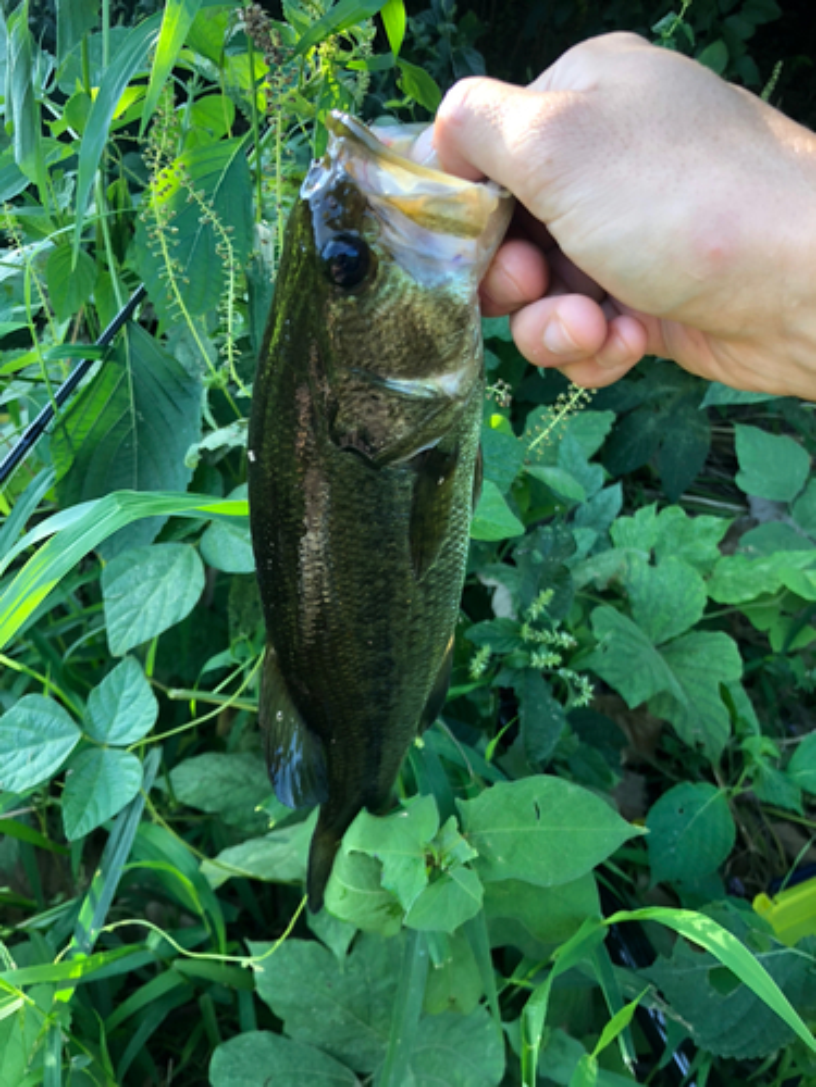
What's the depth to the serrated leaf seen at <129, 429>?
Somewhere near 0.451 m.
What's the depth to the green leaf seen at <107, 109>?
Somewhere near 0.332 m.
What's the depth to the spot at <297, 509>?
Somewhere near 0.343 m.
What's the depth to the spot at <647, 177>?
Somewhere near 0.335 m.
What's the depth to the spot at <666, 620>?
Somewhere near 0.526 m.
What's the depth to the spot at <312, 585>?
Somewhere near 0.359 m.
